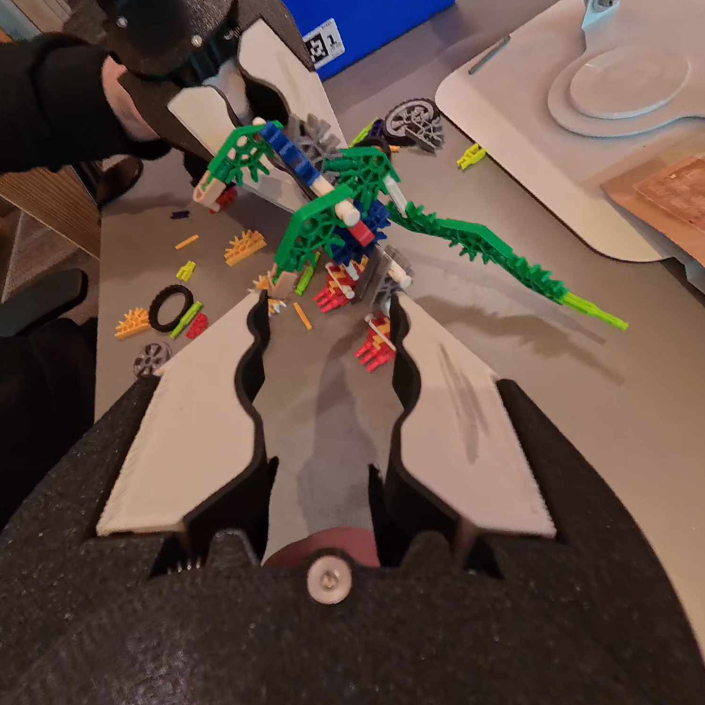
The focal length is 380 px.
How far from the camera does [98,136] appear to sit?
0.986 feet

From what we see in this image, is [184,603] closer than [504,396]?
Yes

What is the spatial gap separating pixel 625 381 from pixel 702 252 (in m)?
0.068

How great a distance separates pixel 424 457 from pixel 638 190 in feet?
0.751

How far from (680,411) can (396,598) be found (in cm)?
19.2

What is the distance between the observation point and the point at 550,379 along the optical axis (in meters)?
0.204

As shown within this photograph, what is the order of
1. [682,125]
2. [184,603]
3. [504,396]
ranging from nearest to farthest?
[184,603] → [504,396] → [682,125]

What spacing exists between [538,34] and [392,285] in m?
0.267

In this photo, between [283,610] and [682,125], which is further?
[682,125]

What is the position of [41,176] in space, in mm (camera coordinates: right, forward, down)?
(-574, 657, -325)

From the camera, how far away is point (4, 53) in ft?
0.911

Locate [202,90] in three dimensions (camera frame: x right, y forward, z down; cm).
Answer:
(-8.0, 19.0, -13.8)

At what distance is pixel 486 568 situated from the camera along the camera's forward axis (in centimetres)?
6.5

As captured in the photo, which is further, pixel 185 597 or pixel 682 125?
pixel 682 125

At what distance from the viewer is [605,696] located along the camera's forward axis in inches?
1.78

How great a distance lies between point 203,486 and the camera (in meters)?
0.067

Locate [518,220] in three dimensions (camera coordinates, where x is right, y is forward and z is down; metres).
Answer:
(0.104, 0.244, -0.084)

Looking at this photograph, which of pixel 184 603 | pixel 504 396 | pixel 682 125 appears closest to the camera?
pixel 184 603

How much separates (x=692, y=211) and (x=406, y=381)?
196 mm

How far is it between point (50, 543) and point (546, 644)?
0.071 meters

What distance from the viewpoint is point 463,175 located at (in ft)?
0.893

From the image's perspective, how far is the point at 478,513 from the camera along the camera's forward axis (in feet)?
0.219

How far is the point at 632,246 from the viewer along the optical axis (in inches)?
8.33
